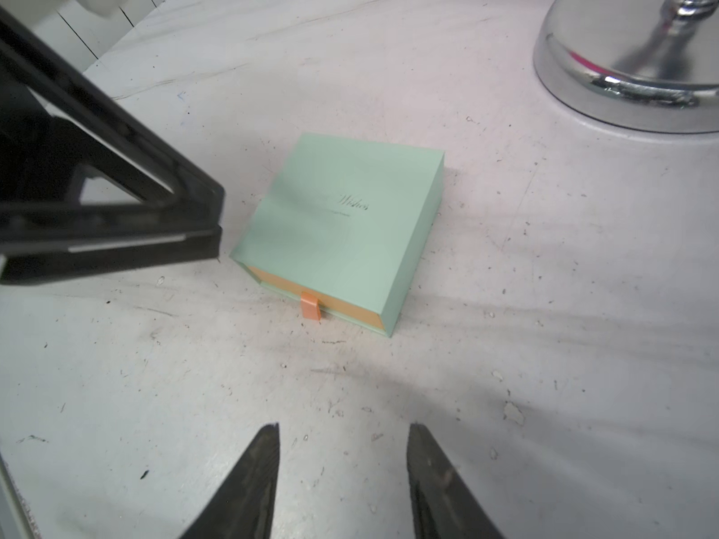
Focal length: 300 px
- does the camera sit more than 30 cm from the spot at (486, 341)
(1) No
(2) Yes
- 1
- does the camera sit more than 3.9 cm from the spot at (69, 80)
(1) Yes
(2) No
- 1
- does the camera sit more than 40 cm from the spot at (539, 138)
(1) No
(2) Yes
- 1
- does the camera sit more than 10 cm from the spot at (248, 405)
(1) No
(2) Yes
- 2
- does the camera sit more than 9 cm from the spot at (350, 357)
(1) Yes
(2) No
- 1
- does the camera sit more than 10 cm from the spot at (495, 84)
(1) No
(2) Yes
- 2
